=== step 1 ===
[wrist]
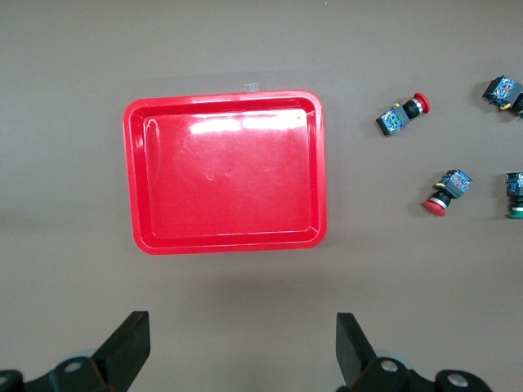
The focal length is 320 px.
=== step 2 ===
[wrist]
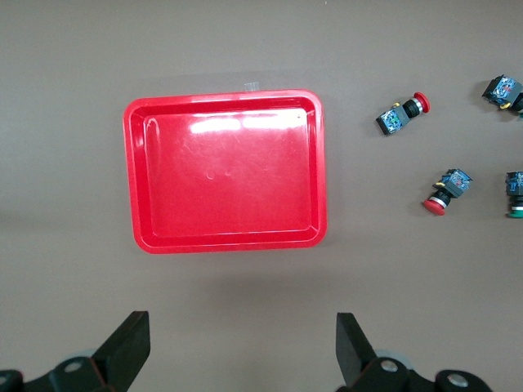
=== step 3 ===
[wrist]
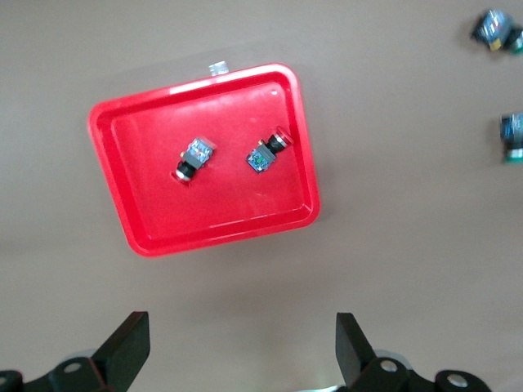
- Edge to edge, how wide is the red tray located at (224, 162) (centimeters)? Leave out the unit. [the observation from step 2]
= 33.2
